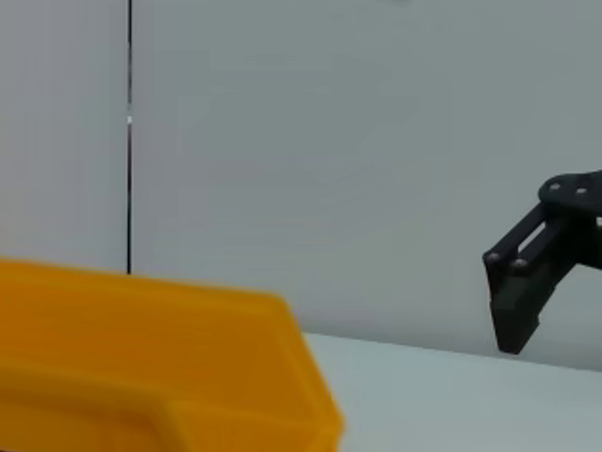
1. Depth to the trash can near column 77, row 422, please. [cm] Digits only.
45.4
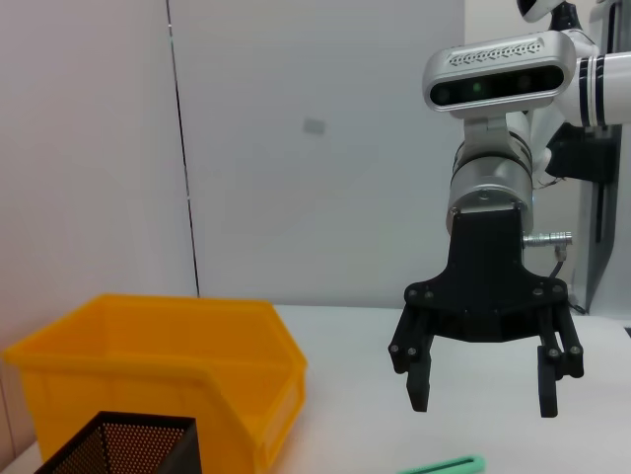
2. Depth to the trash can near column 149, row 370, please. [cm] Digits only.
46.0
